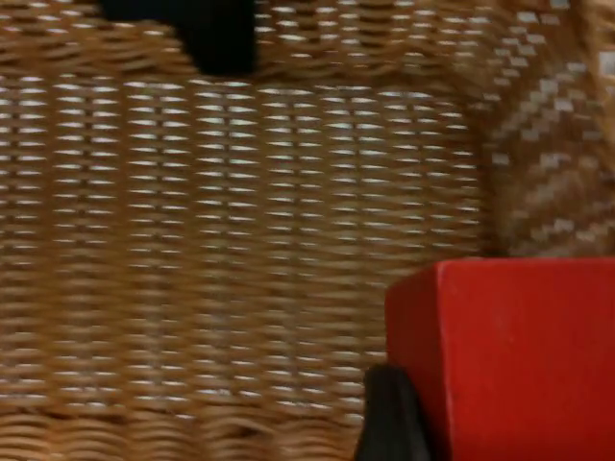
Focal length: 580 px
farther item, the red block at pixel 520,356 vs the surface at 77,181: The surface at 77,181.
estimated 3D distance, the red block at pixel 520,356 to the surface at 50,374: 7.4 inches.
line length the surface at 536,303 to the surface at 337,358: 5.8 inches.
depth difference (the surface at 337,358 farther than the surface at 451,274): 5.5 inches.
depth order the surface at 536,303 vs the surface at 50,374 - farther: The surface at 50,374.
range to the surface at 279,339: 9.1 inches.
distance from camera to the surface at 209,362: 9.0 inches.
